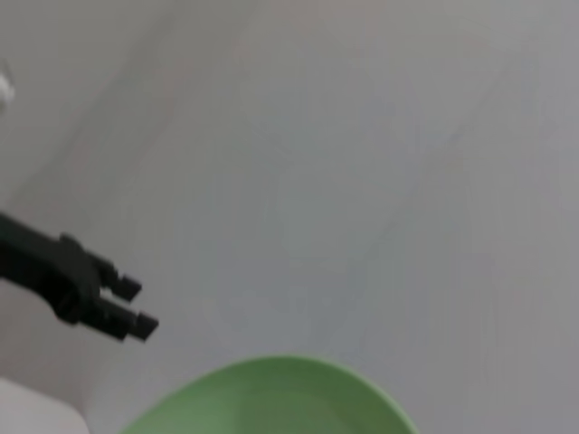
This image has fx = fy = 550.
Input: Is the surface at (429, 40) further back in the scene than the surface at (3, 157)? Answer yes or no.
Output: No
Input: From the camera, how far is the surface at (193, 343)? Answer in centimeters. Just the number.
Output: 73.6
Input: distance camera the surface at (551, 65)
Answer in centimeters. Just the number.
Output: 61.2
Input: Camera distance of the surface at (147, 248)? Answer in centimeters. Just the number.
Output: 83.2
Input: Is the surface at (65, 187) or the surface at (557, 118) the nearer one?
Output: surface at (557, 118)
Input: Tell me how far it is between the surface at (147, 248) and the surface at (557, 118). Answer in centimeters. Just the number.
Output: 58.0
